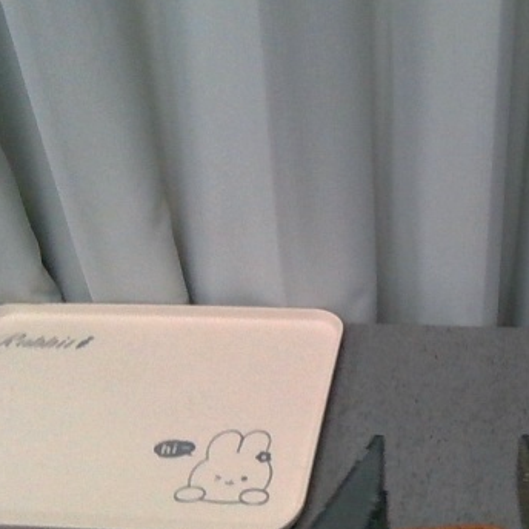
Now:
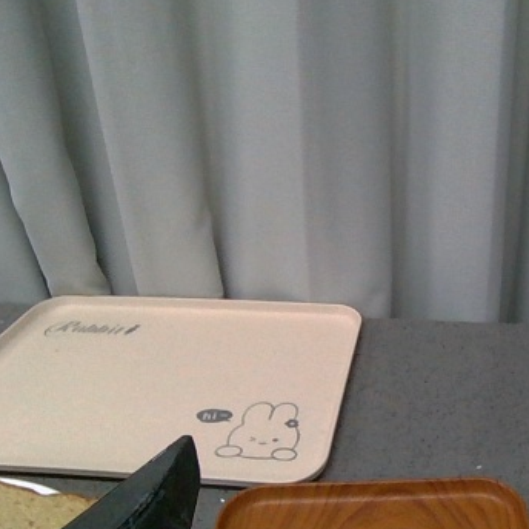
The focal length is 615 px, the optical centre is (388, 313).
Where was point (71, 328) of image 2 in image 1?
[15, 342]
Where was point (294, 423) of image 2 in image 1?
[266, 456]
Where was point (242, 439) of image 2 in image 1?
[205, 477]
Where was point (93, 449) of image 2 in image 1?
[31, 495]
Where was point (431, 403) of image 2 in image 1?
[423, 428]
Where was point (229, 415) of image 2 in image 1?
[192, 448]
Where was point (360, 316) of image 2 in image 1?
[342, 321]
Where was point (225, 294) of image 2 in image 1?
[190, 298]
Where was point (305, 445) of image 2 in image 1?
[278, 484]
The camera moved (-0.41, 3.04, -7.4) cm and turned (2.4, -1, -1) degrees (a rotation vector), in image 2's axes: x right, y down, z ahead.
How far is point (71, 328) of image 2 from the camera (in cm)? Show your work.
In image 1: (15, 342)
Lens distortion: small
Without the rotation = (15, 342) rotated by (-2.4, 1, 1) degrees = (28, 361)
Parallax in x = 28 - 71 = -43 px
Pixels from centre = 28 - 388 = -360 px
Depth = (focal length * move right - pixels from centre * move ahead) / parallax = (615 * (-0.41) - (-360) * (-7.4)) / (-43) = (-252.15 - 2664) / (-43) = -2916.15 / (-43) = 67.8 cm
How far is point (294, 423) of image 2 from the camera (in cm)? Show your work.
In image 1: (266, 456)
Lens distortion: small
Without the rotation = (266, 456) rotated by (-2.4, 1, 1) degrees = (273, 481)
Parallax in y = 481 - 423 = 58 px
Pixels from centre = 481 - 313 = 168 px
Depth = (focal length * move down - pixels from centre * move ahead) / parallax = (615 * 3.04 - 168 * (-7.4)) / 58 = (1869.6 - (-1243.2)) / 58 = 3112.8 / 58 = 53.7 cm
